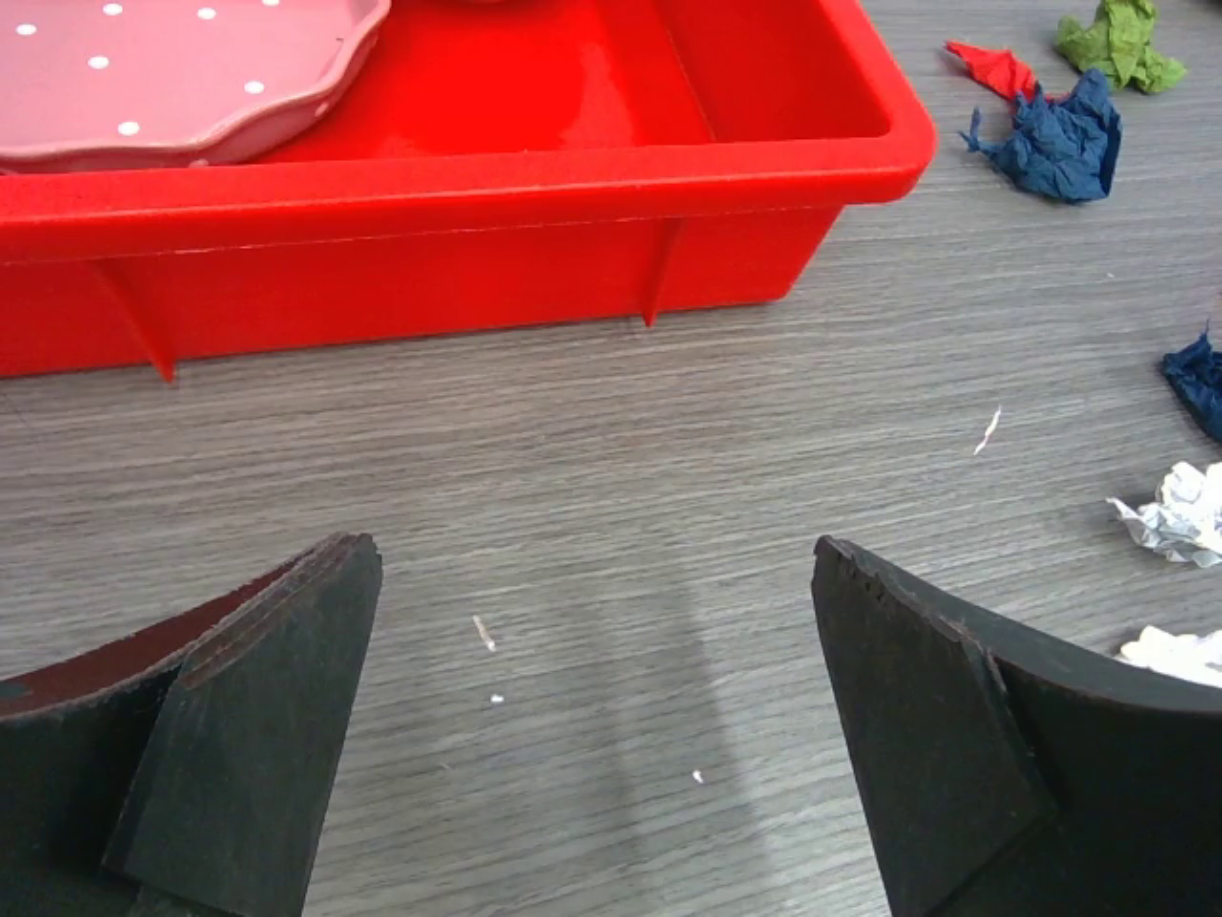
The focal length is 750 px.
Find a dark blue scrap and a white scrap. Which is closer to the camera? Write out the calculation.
Dark blue scrap: pixel (1058, 153), depth ≈ 31.4 cm
White scrap: pixel (1177, 526), depth ≈ 22.7 cm
Depths: 22.7 < 31.4
Closer: white scrap
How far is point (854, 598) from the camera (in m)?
0.126
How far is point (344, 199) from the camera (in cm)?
16.4
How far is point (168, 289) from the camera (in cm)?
18.8
